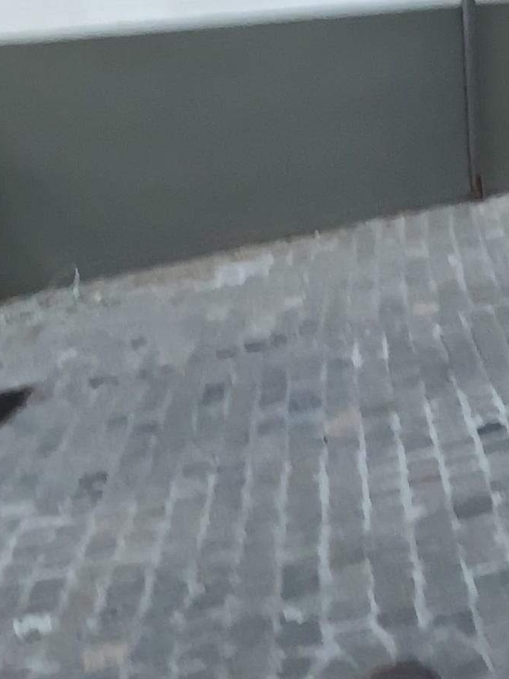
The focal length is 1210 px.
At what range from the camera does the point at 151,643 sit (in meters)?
2.81

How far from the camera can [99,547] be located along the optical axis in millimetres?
3331

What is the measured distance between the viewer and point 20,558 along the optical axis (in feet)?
11.1

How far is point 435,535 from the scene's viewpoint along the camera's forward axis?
2.94 metres

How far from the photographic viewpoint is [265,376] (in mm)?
4319

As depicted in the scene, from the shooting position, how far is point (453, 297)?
4623 mm

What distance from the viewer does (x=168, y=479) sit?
3.64 meters
